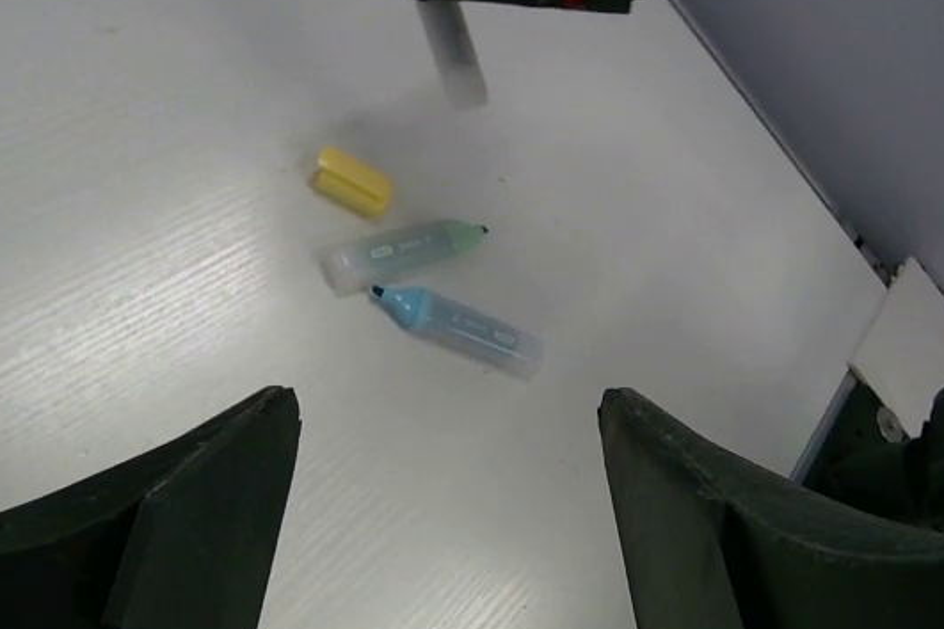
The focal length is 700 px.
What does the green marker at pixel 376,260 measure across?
approximately 1.0 inches
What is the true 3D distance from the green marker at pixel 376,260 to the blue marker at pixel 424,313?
approximately 1.5 inches
